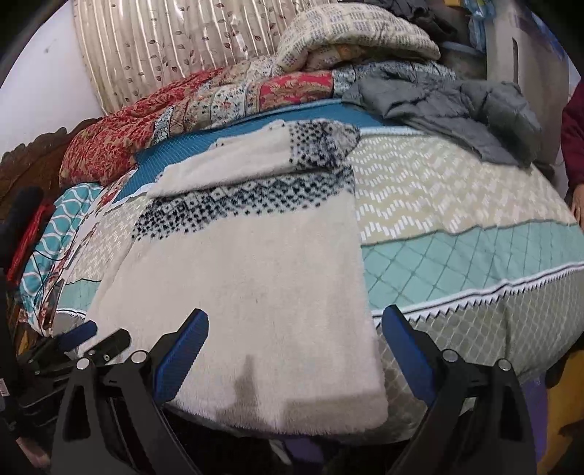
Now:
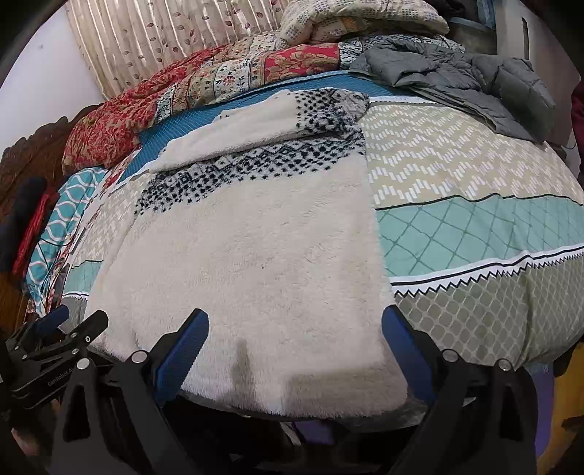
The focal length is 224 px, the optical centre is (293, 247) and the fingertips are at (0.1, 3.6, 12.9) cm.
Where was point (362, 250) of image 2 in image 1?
[348, 286]
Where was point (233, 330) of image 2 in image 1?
[230, 359]
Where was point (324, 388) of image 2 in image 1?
[313, 410]
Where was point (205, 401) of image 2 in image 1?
[203, 420]
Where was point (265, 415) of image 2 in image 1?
[259, 433]
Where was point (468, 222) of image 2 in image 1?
[448, 256]
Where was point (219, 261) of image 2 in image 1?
[216, 293]
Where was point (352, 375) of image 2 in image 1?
[339, 398]
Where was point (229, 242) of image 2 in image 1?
[225, 275]
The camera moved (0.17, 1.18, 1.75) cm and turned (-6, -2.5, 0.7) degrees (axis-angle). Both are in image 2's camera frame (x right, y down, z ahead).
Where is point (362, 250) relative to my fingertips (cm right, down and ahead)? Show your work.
Same point in image 1: (348, 286)
Lens distortion: too large to triangulate
Depth ≈ 16.7 cm
Right of the camera ≈ 5.4 cm
Down from the camera ≈ 0.2 cm
From the fingertips = (right, down, depth) - fingertips = (5.4, 0.2, 16.7) - (0.1, 3.6, 12.9) = (5.3, -3.4, 3.8) cm
Is that point where the fingertips would close? no
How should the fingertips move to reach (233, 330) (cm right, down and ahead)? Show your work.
Same point in image 1: (230, 359)
Lens distortion: too large to triangulate
Depth ≈ 16.0 cm
Right of the camera ≈ -4.6 cm
Down from the camera ≈ 6.4 cm
From the fingertips = (right, down, depth) - fingertips = (-4.6, 6.4, 16.0) - (0.1, 3.6, 12.9) = (-4.7, 2.8, 3.1) cm
Is that point where the fingertips would close? no
